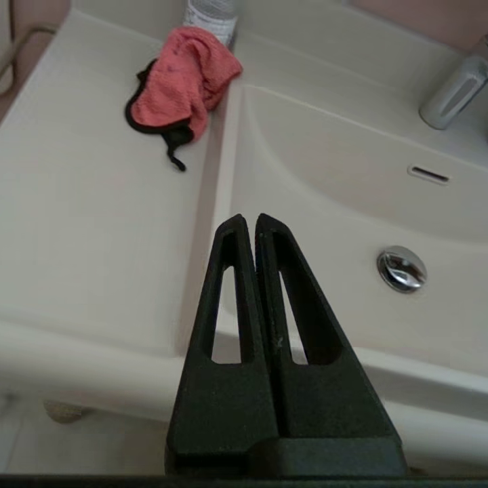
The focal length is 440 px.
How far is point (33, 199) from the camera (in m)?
0.41
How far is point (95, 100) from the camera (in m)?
0.52
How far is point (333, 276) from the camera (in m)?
0.55
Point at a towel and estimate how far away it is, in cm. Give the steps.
Pixel: (184, 85)
Opposite edges: (154, 134), (212, 33)
Size in pixels = sqrt((212 - 154)^2 + (134 - 33)^2) = 116 px
Physical size ≈ 13.7 cm
Distance = focal length * physical size / size in pixels = 440 * 13.7 / 116 = 52.0 cm
